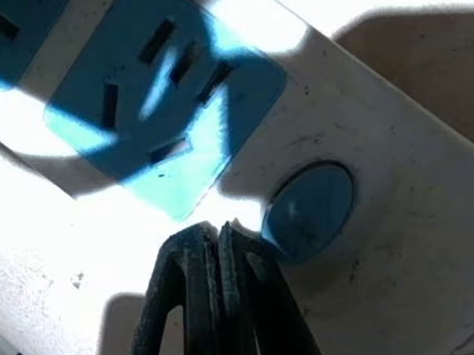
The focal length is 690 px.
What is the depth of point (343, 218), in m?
0.123
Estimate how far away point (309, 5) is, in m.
0.148
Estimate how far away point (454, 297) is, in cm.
12.1
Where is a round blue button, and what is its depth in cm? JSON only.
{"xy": [311, 203], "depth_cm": 12.4}
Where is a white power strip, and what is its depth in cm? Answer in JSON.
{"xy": [401, 286], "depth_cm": 12.3}
